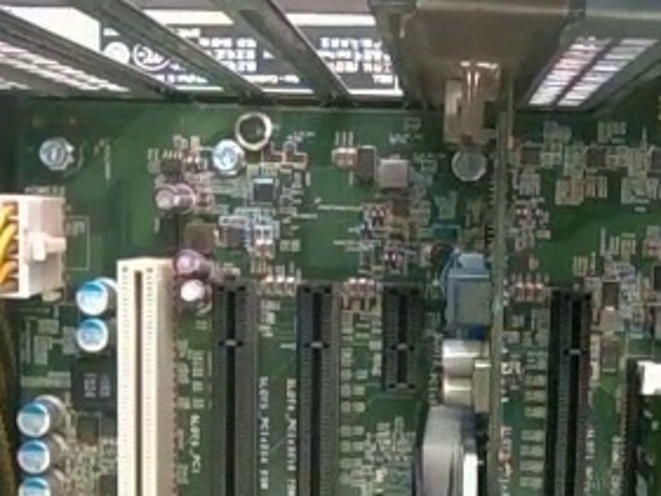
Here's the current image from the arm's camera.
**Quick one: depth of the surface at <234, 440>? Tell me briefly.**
About 23.1 centimetres from the camera.

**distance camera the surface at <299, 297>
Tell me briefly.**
Depth: 22.9 centimetres.

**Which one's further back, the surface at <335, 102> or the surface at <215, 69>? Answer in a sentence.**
My answer is the surface at <335, 102>.

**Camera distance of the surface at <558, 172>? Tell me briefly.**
Approximately 22.2 centimetres.

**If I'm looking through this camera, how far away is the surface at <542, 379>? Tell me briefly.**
Maybe 22.2 centimetres.

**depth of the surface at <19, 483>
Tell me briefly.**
Roughly 23.8 centimetres.

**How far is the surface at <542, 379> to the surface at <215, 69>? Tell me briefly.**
Just about 10.5 centimetres.

